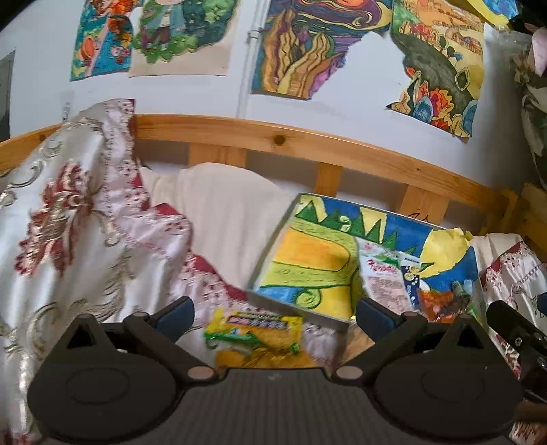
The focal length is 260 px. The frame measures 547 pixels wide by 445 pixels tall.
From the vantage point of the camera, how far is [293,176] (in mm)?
485

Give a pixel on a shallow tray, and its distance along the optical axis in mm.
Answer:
(290, 308), 294 mm

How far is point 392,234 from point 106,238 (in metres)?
0.470

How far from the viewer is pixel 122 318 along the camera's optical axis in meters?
0.210

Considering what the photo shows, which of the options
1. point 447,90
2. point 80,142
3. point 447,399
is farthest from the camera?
point 447,90

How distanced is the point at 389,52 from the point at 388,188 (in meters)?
0.297

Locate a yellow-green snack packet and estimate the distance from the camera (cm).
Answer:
(255, 330), 26.6 cm

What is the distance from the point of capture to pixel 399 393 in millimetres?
46

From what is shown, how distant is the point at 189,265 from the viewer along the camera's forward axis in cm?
32.2

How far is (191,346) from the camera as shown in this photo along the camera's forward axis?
250 mm

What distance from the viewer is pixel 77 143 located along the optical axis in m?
0.260

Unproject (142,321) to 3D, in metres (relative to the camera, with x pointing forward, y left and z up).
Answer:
(0.086, 0.052, -0.033)

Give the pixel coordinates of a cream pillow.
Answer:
[222, 212]

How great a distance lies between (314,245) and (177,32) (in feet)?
1.766

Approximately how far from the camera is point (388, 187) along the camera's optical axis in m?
0.475

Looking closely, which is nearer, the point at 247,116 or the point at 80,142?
the point at 80,142

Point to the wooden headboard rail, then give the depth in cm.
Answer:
[308,143], 43.6 cm

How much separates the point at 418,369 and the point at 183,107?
58.3cm

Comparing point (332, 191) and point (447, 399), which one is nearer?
point (447, 399)

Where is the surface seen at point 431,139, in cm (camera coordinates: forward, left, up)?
(45.8, -34.8, 21.9)

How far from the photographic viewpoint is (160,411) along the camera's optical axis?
0.138ft
